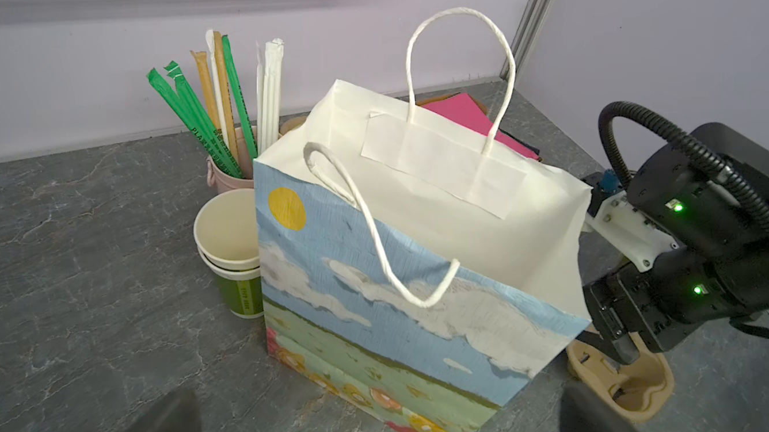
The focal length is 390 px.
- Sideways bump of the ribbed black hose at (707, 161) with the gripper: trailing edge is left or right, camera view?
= left
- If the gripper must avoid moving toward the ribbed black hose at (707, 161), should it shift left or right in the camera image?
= left
